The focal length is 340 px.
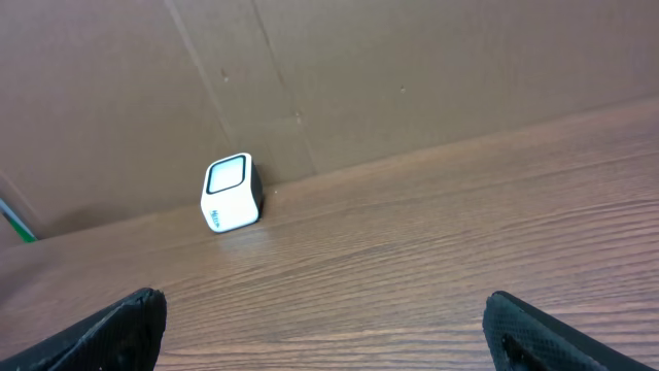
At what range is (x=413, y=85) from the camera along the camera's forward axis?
554 millimetres

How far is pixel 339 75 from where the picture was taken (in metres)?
0.566

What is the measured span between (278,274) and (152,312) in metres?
0.339

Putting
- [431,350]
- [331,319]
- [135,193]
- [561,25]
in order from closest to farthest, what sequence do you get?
1. [431,350]
2. [331,319]
3. [561,25]
4. [135,193]

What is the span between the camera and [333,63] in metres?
0.557

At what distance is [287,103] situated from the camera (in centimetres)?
60.3

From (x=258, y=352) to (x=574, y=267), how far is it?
29.9 cm

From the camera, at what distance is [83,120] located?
2.251ft

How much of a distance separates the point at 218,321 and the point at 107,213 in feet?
1.975

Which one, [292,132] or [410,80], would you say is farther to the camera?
[292,132]

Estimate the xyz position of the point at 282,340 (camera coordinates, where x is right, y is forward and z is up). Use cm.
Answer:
(-4.3, 32.4, -15.2)

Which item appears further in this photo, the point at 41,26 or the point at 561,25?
the point at 41,26

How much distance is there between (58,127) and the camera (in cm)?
70.5

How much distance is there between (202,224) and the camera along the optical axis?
626mm

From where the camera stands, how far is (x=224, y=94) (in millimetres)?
612

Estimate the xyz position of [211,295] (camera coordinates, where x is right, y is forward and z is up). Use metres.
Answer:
(-0.146, 0.423, -0.141)

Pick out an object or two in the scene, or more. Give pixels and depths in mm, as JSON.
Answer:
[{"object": "brown cardboard wall", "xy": [412, 73], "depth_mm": 546}]

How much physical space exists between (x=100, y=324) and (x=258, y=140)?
59.4 centimetres
